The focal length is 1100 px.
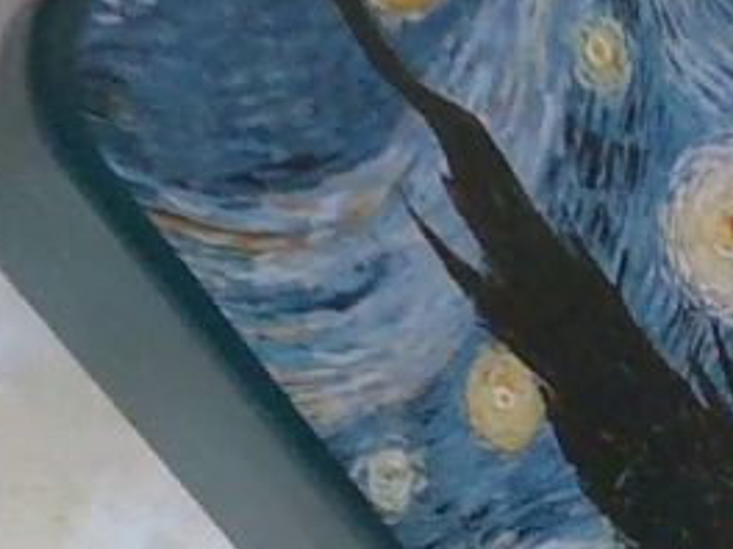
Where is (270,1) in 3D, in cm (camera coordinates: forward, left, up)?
(10.3, 0.9, 2.6)

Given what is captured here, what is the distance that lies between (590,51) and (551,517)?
0.171 feet

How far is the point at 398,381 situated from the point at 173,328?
0.023m

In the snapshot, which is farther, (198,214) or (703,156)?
(703,156)

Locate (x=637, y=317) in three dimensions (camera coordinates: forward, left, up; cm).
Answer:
(12.6, -3.2, -0.5)

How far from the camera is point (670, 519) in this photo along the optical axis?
0.128m

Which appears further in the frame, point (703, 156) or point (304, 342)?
point (703, 156)

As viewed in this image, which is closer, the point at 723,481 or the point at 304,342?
the point at 304,342

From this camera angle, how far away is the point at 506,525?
0.381ft

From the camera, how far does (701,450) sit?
0.429 feet

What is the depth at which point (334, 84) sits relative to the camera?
4.18 inches

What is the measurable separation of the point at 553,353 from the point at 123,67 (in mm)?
55

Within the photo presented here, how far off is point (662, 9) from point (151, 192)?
0.067 meters

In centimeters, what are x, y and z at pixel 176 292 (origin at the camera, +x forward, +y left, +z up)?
(9.9, 1.7, -0.2)

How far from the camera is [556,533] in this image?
119 mm

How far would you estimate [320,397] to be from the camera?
0.106 m

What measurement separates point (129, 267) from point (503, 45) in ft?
0.151

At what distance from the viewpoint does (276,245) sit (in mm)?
103

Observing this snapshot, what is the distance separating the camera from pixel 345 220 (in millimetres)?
107

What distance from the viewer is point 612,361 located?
0.123 meters
